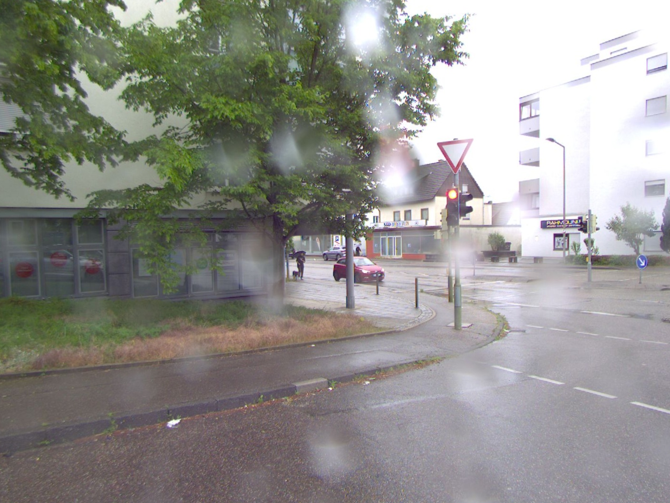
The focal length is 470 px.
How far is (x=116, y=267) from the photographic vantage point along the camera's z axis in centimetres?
1118

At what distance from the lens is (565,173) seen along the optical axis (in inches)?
1625

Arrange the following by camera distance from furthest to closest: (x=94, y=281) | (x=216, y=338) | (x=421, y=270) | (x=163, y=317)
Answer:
(x=421, y=270), (x=94, y=281), (x=163, y=317), (x=216, y=338)

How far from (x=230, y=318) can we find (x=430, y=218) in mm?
44591

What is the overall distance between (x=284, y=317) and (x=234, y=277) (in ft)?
16.8

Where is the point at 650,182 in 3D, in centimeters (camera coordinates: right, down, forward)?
(2385, -496, 3590)

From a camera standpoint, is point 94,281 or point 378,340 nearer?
point 378,340

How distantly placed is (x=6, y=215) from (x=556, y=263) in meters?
31.5

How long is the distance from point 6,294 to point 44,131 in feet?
12.1

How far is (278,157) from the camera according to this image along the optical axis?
8.10 meters

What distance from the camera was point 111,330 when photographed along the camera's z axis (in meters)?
6.71

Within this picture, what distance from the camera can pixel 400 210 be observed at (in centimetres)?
5514

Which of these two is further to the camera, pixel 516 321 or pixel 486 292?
pixel 486 292

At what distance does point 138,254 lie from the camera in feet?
24.8

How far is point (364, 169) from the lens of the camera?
380 inches

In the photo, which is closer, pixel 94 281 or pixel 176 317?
pixel 176 317

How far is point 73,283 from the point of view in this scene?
1076 centimetres

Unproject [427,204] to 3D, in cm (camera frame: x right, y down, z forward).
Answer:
(1011, -490, 5145)

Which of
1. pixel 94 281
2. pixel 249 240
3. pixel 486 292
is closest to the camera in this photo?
pixel 94 281

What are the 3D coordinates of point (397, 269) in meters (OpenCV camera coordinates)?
(4.59, 1.25, 34.44)

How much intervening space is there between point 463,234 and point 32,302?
44.7m

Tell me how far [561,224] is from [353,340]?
30546 millimetres

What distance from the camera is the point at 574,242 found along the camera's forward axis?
34.7 m
